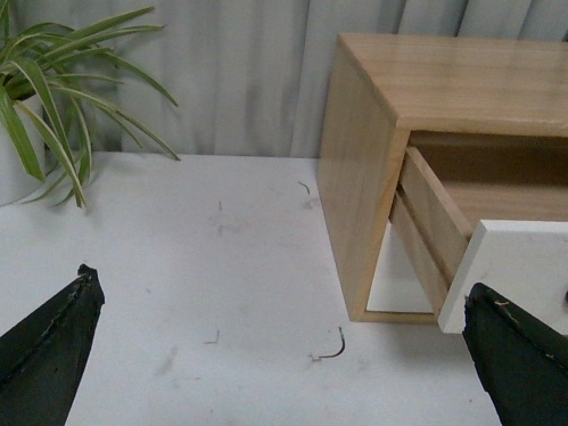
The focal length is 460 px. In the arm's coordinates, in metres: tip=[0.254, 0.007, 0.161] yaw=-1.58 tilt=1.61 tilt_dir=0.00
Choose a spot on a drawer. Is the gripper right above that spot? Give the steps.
Drawer: at (532, 268)
Spot straight below the gripper: below the picture
Offset right in the picture ≈ 0.153 m
Offset up in the picture ≈ 0.112 m
Picture right, in the arm's axes = (cos(yaw), sin(yaw)) = (cos(-1.58), sin(-1.58)) = (-0.009, -1.000)
Picture up, in the arm's axes = (-sin(yaw), cos(yaw)) = (1.000, -0.009)
Move = offset right * picture right + offset up * picture up = 0.153 * (-0.009, -1.000) + 0.112 * (1.000, -0.009) = (0.111, -0.154) m
New position = tip + move = (0.254, 0.007) + (0.111, -0.154) = (0.365, -0.147) m
Distance to move = sqrt(0.111^2 + (-0.154)^2) = 0.190 m
Lined up (within 0.02 m)? 0.190 >= 0.02, so no
